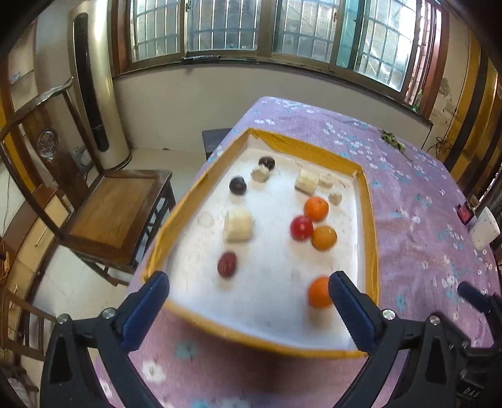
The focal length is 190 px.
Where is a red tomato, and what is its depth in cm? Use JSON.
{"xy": [302, 227], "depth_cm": 22.0}
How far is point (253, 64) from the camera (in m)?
0.999
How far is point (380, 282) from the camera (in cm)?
20.2
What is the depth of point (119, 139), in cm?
137.4
